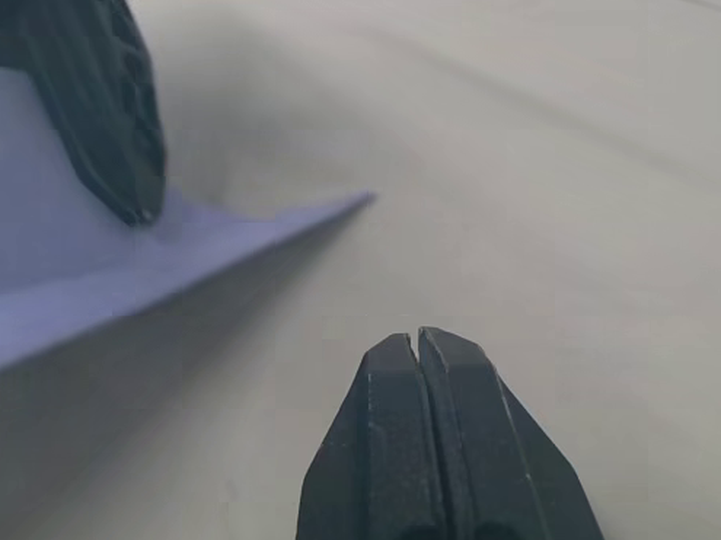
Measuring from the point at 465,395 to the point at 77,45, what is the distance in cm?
11.8

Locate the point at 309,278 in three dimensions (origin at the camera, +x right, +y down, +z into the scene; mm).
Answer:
(-14, 2, 154)

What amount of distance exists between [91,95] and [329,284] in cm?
7.2

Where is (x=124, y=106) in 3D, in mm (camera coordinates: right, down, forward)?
(-57, -39, 138)

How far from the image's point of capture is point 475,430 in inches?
2.57

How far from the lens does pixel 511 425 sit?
2.62 inches

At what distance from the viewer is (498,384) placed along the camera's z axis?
0.237 feet

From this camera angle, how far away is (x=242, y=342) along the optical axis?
142 mm

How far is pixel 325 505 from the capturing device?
5.9 cm

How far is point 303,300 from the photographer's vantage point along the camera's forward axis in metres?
0.149

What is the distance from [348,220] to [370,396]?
103mm

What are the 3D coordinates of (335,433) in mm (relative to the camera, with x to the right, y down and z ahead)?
(-3, 20, 69)

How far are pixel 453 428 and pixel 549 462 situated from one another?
1.1 centimetres

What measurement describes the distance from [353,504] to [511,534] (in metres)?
0.016

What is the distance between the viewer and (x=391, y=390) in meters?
0.071

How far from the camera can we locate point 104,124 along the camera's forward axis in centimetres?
13.4

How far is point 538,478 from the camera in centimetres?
6.1
